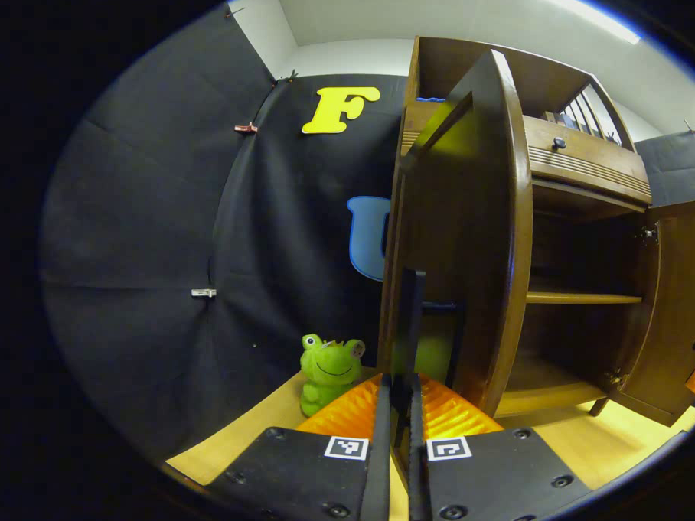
range the surface at x=305, y=252 to the surface at x=602, y=280: 93 cm
true distance the surface at x=553, y=258 to the surface at x=538, y=121: 52 cm
less depth (the surface at x=538, y=121 vs the surface at x=305, y=252): the surface at x=538, y=121
camera-to-surface at x=522, y=294 distance: 9 cm
